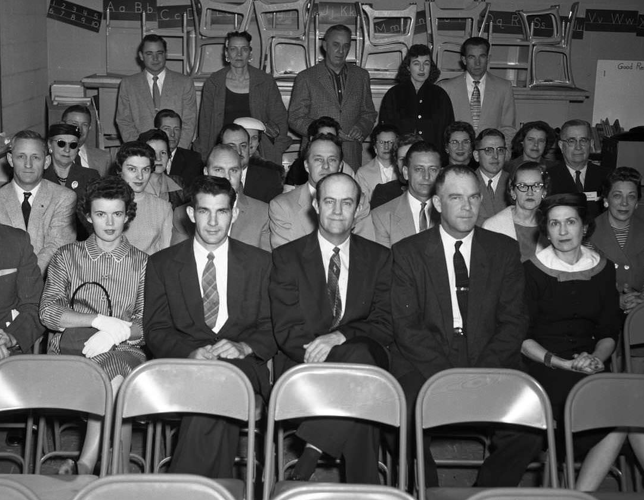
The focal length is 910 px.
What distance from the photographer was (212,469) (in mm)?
3214

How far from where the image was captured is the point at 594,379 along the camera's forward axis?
2.80m

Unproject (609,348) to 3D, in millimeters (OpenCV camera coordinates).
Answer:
(1186, 408, 3764)

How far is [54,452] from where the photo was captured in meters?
3.58

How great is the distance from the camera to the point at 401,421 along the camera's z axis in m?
2.80

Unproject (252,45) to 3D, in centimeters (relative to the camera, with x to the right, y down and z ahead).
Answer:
(-66, -194, 861)

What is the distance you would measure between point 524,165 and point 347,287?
4.12ft

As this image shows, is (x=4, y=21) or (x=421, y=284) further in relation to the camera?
(x=4, y=21)

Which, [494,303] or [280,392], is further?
[494,303]

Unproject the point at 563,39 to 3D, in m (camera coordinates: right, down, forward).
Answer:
(2.26, -1.98, 8.57)

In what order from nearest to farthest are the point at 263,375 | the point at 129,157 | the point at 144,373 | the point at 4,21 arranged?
the point at 144,373, the point at 263,375, the point at 129,157, the point at 4,21

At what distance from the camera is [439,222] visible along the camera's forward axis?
4.52m

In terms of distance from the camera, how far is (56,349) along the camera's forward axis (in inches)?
145

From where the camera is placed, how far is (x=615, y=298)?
3.81 metres

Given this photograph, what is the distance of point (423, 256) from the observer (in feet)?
12.1

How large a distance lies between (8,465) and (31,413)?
1.88 ft

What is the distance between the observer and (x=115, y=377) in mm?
3478

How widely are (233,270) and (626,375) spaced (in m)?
1.57

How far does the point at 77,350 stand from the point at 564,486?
1991 millimetres

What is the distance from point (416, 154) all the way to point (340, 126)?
2017 mm

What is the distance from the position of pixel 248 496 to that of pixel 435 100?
435 centimetres

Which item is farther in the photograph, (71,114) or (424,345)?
(71,114)

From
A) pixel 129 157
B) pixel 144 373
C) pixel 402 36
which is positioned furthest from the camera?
pixel 402 36
